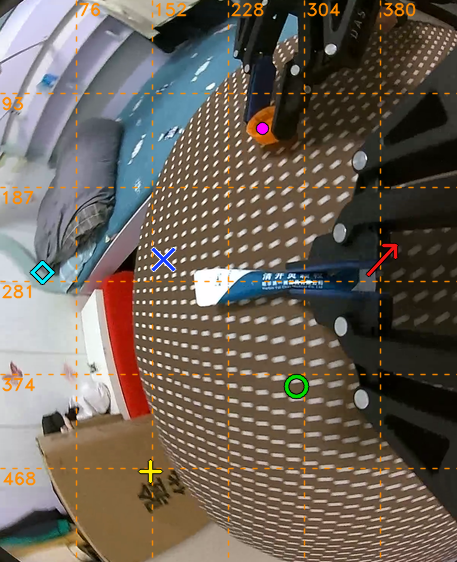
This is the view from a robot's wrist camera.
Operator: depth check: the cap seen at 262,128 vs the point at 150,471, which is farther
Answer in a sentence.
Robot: For the cap seen at 262,128 versus the point at 150,471, the deeper object is the point at 150,471.
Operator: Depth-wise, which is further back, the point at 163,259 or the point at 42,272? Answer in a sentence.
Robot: Of the point at 163,259 and the point at 42,272, the more remote from the camera is the point at 42,272.
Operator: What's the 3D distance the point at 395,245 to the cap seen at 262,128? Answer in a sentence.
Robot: Between the point at 395,245 and the cap seen at 262,128, the distance is 12.0 cm.
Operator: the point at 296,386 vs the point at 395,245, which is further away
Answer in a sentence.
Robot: In this photo, of the point at 296,386 and the point at 395,245, the more distant one is the point at 296,386.
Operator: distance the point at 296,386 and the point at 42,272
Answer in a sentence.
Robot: The distance separating the point at 296,386 and the point at 42,272 is roughly 154.3 cm.
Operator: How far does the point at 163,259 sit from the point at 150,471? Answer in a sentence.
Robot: The estimated distance from the point at 163,259 to the point at 150,471 is 67.1 cm.
